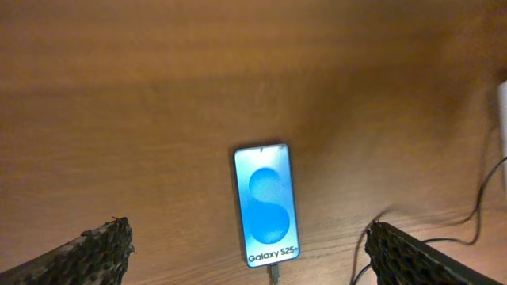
- Compute the depth of the phone at pixel [261, 161] in camera coordinates. I need it in millimetres. Roughly is fine.
- 337 millimetres
- the phone at pixel [261, 161] how wide
I need it in millimetres. Roughly is fine.
- 74 millimetres
- What's the real length of the phone at pixel [261, 161], longest dimension? I need it in millimetres. Roughly is fine.
- 157 millimetres
